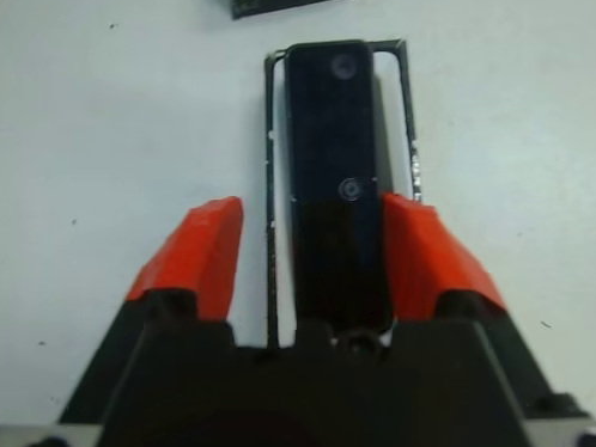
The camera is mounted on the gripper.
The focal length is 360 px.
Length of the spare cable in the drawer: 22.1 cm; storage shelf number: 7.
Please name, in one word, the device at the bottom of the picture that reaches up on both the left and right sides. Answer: Gripper
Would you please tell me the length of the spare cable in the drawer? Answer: The spare cable in the drawer is 22.1 cm long.
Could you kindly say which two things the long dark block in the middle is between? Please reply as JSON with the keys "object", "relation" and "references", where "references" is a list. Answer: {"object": "long dark block", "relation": "between", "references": ["left red finger", "right red finger"]}
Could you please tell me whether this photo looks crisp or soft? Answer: The photo looks rather soft and slightly blurry.
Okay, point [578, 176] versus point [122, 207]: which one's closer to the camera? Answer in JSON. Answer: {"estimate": "point [578, 176]"}
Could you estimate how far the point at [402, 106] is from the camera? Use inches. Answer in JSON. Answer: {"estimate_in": 4.5}
